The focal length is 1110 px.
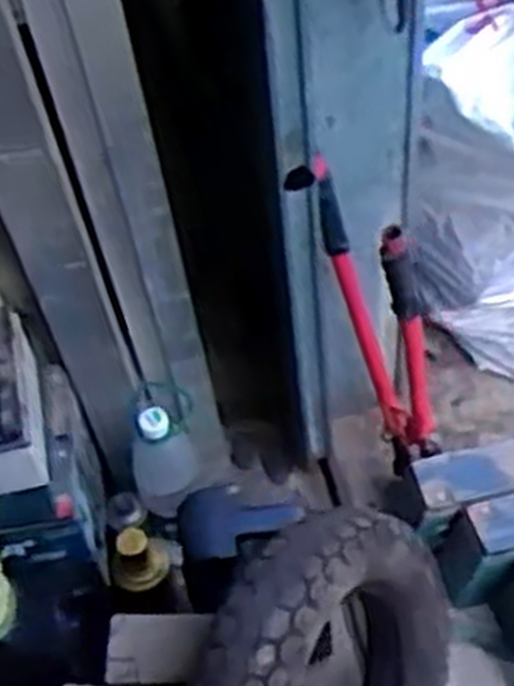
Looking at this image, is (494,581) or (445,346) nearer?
(494,581)

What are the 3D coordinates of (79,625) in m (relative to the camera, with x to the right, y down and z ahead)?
(-0.203, 0.324, 1.261)

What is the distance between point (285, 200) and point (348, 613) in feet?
2.044

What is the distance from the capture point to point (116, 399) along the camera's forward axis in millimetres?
1291

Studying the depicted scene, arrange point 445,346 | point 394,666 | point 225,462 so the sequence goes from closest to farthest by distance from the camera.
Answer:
point 394,666, point 225,462, point 445,346

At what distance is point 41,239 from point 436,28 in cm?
61.6

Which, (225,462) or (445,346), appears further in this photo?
(445,346)

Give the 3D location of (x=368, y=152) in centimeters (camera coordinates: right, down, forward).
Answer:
(11.8, -20.0, 118.3)

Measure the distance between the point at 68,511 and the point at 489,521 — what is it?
522 millimetres

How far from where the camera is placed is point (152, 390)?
4.261 feet

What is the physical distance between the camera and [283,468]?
1.562m

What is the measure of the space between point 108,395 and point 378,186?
1.272ft

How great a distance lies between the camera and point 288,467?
1564 mm

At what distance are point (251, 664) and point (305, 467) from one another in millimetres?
645

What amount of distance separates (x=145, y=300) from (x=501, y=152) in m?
0.481

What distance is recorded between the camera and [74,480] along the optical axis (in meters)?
1.178

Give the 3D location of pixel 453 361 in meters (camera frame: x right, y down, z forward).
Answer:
(0.313, 0.031, 1.753)

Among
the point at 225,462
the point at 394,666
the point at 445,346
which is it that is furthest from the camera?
the point at 445,346

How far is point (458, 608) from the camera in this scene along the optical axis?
4.631 feet

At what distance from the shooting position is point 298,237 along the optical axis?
3.843 ft

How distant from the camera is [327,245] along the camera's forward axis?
4.072 ft

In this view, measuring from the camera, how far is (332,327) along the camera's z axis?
57.66 inches
